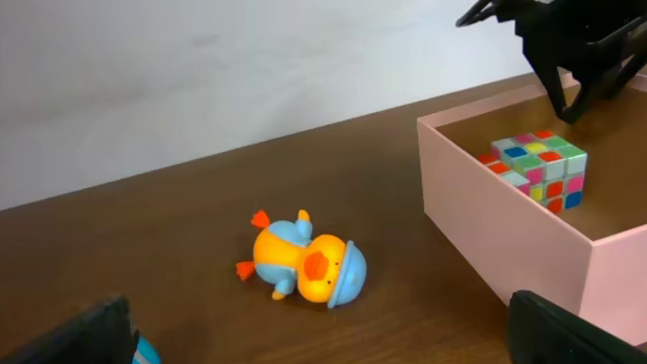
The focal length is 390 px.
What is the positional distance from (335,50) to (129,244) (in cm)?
38.1

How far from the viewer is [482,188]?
0.266 meters

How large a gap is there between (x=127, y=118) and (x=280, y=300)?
1.294ft

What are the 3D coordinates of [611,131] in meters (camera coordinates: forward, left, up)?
(0.357, -0.267, 0.046)

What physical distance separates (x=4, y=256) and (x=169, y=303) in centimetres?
28.3

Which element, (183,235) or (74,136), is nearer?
(183,235)

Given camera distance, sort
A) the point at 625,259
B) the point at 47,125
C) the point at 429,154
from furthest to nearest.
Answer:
the point at 47,125
the point at 429,154
the point at 625,259

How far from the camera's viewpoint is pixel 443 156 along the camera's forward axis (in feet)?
1.015

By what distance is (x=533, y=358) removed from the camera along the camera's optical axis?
0.279 ft

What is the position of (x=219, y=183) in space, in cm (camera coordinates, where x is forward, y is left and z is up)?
(53.0, 14.0, -0.2)

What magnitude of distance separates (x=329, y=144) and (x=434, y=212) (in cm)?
23.7

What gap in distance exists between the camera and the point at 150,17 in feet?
1.679

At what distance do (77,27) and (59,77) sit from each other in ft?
0.246

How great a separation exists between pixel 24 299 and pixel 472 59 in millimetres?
671

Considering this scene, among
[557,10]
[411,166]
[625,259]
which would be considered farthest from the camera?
[411,166]

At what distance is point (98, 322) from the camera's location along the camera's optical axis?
0.267 feet

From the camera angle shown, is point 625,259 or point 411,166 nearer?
point 625,259

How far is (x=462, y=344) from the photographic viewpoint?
0.867ft

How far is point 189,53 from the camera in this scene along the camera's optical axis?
542mm

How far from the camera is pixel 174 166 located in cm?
60.6

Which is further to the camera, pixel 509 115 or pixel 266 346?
pixel 509 115

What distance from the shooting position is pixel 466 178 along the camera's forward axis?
28.3 cm

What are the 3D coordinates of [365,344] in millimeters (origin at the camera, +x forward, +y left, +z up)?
(280, -30, -115)
